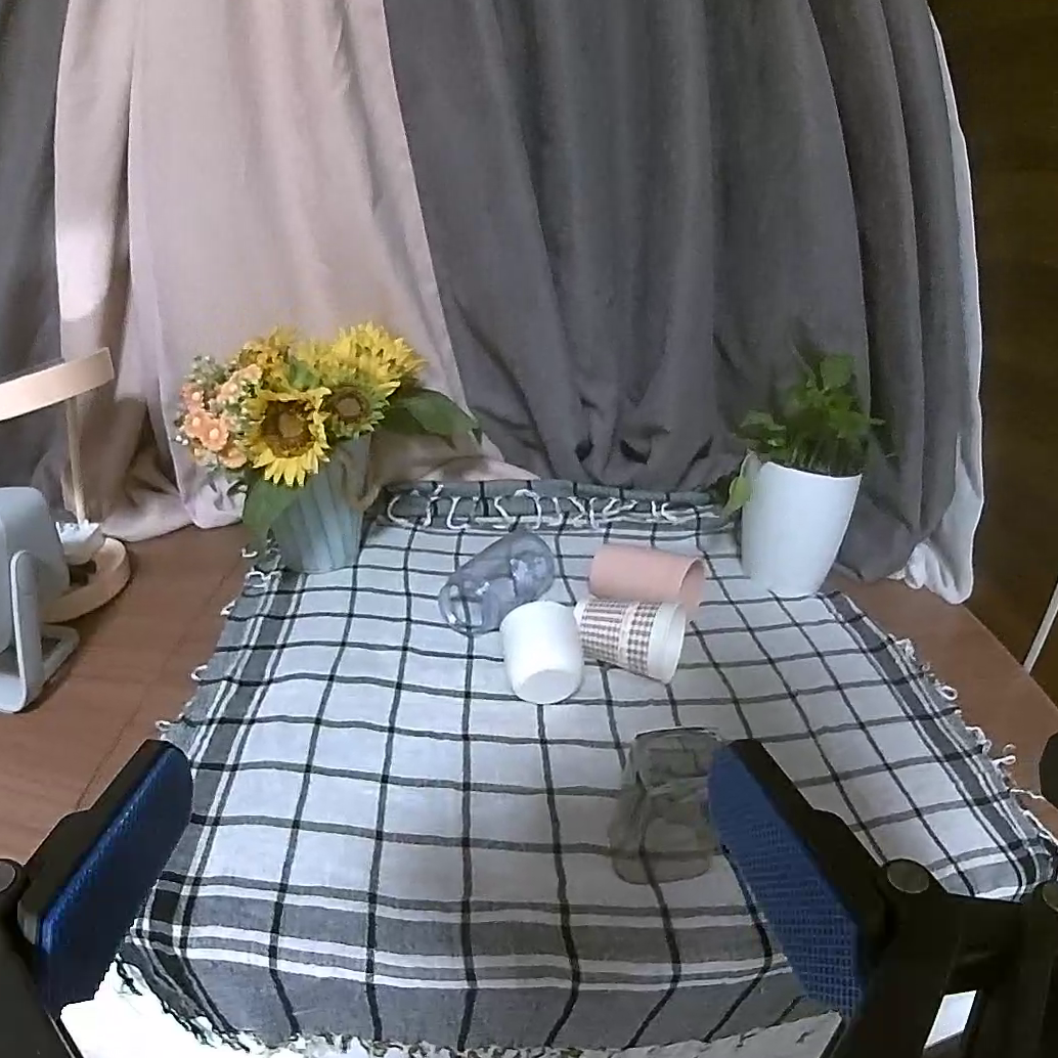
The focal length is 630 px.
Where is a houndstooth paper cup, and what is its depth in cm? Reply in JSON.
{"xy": [632, 640], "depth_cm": 51.0}
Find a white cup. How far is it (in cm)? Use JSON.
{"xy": [542, 652], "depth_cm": 48.6}
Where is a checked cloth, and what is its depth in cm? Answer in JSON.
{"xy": [417, 773], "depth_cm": 44.6}
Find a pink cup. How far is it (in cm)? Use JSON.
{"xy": [648, 575], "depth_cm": 58.8}
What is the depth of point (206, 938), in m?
0.313
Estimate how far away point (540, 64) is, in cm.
52.3
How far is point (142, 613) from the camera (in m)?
0.648
